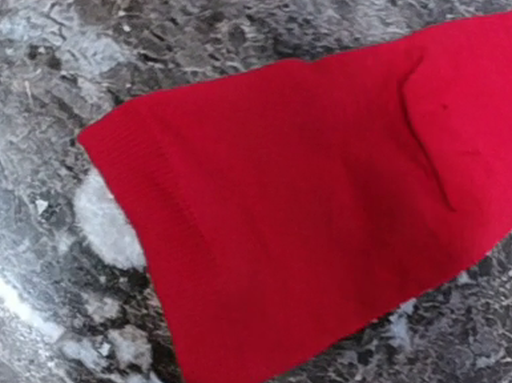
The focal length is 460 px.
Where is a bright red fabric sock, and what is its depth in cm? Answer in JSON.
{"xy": [298, 196], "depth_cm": 12.0}
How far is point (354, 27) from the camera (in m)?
0.132
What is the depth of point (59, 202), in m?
0.105
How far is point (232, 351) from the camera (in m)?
0.113
